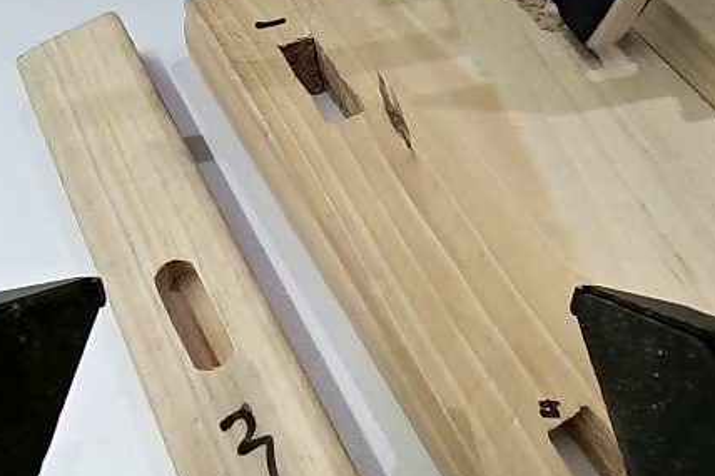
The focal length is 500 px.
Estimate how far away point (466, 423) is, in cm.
11.7
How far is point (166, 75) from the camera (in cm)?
18.7
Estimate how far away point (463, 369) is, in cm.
12.3
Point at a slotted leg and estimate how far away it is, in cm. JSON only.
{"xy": [126, 201], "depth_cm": 13.9}
